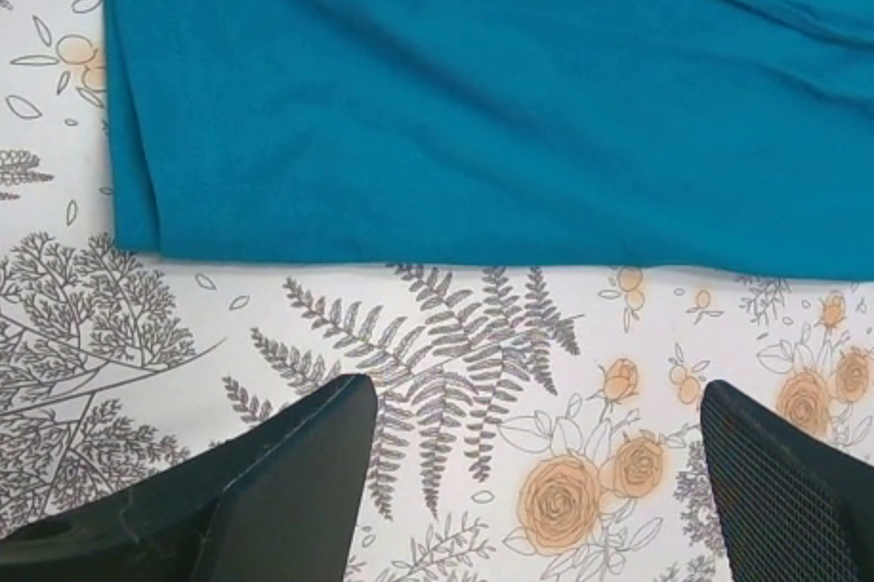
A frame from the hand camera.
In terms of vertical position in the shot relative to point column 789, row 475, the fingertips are further up.
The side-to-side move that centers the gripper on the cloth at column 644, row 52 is 4.5 cm right.
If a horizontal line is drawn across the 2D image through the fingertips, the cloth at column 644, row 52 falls above it.
